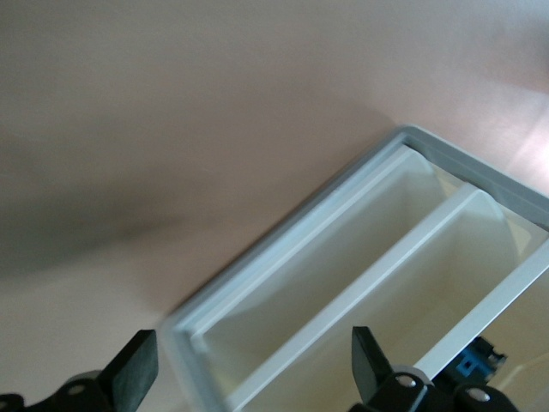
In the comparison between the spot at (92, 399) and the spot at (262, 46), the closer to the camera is the spot at (92, 399).
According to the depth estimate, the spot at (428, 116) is 13.0 inches from the camera.
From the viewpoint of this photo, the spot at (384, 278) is 9.9 inches away.
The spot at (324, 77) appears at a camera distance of 8.9 inches.
